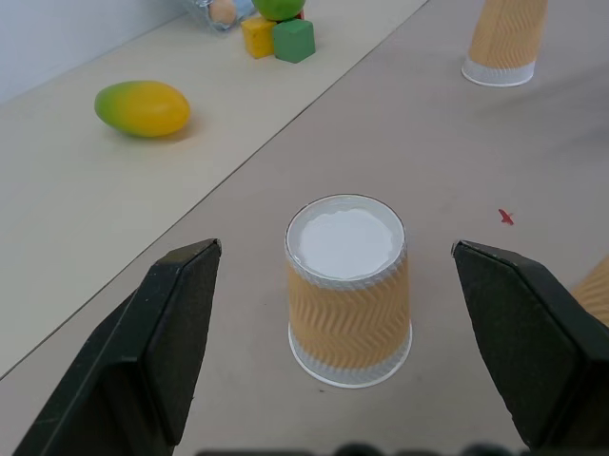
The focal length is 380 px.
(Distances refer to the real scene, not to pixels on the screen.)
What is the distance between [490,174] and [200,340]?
0.935 feet

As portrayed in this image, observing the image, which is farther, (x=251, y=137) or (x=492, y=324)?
(x=251, y=137)

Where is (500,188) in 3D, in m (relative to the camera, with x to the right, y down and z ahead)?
(0.151, -0.031, 0.288)

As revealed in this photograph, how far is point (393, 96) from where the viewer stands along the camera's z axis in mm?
404

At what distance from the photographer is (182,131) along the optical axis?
1.340ft

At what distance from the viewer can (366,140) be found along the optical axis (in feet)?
1.163

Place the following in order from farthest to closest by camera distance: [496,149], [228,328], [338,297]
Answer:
[496,149] > [228,328] > [338,297]

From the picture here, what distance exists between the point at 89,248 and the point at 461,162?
314 millimetres

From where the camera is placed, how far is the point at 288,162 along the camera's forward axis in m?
0.345

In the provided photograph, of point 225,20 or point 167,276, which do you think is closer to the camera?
point 167,276

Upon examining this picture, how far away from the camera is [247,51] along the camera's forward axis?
1.747ft

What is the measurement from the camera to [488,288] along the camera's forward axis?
8.6 centimetres

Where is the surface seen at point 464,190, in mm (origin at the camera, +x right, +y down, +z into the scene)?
(126, -30, 292)

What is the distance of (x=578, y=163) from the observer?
0.972ft

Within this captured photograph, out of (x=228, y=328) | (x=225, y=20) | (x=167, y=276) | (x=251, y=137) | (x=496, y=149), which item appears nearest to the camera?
(x=167, y=276)

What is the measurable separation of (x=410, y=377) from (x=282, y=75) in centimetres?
39.6

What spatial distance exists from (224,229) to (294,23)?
0.334 meters

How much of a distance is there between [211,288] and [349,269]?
0.075 metres

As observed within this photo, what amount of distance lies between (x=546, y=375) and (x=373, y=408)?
0.143 meters

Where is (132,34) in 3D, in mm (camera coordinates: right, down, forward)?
(-284, -327, 626)

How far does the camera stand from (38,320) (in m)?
0.263

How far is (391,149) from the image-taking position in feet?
1.114

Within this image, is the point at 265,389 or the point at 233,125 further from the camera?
the point at 233,125
